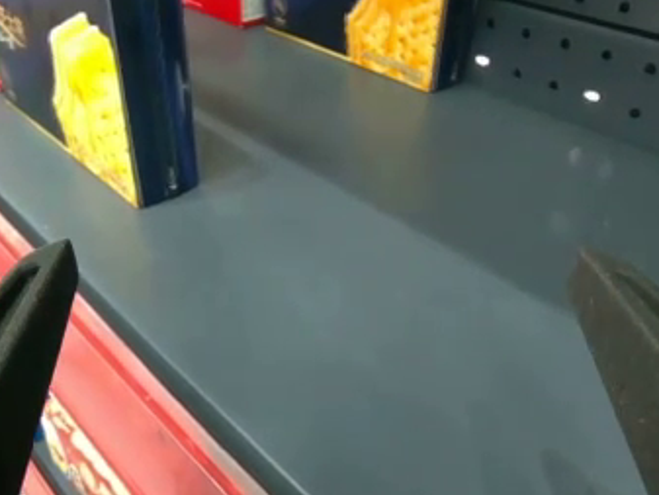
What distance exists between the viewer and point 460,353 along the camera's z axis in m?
0.252

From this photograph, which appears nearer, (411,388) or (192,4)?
(411,388)

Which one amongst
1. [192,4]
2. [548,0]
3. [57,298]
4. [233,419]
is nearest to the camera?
[57,298]

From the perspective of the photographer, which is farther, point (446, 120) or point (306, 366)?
point (446, 120)

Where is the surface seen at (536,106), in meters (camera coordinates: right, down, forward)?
(0.127, -0.086, 0.412)

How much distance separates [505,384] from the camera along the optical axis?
242 mm

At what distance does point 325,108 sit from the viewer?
40.7 centimetres

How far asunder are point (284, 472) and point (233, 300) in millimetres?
84

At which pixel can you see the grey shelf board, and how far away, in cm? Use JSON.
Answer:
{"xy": [401, 382], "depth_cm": 24.0}

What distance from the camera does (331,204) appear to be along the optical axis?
0.325 meters

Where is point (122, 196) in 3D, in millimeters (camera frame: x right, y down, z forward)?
(-107, -26, 325)

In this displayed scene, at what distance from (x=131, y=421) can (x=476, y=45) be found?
31.8 centimetres

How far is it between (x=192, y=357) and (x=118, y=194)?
120 mm

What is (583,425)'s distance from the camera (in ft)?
0.751

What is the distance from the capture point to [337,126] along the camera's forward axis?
1.277ft

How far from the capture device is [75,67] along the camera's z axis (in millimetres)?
312

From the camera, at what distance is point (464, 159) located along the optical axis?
1.190 feet

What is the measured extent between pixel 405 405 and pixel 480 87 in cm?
26.9
